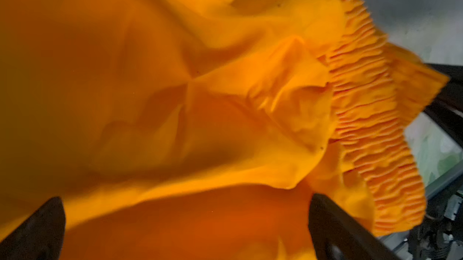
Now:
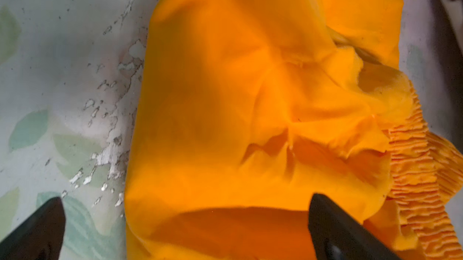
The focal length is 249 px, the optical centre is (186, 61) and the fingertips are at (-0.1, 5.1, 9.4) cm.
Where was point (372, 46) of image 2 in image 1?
out of view
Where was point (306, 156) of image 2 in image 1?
[213, 117]
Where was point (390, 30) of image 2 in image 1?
out of view
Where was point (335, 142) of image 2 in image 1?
[257, 88]
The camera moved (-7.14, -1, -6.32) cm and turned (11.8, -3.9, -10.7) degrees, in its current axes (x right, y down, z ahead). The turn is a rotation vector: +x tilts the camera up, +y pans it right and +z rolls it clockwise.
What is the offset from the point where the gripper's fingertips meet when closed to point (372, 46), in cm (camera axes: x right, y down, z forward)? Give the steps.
Match in image 1: out of view, so can't triangulate
Estimated depth: about 21.7 cm
Right of the camera = (x - centre x) * depth / focal length = (372 - 186) * 21.7 / 249 = 16.2 cm
Down from the camera = (y - centre y) * depth / focal length = (46 - 61) * 21.7 / 249 = -1.3 cm
Offset = (right, down, depth) - fingertips = (16.2, -1.3, 21.7) - (-0.1, 5.1, 9.4) = (16.3, -6.4, 12.3) cm
If I closed now, would that point be between the fingertips? no
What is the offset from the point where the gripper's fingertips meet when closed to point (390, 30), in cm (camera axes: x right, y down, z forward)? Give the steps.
Match in image 1: out of view, so can't triangulate
Estimated depth: about 22.3 cm
Right of the camera: about 18.3 cm
Down from the camera: about -2.6 cm
Offset = (right, down, depth) - fingertips = (18.3, -2.6, 22.3) - (-0.1, 5.1, 9.4) = (18.4, -7.7, 12.9) cm
If I closed now, would that point be between the fingertips? no
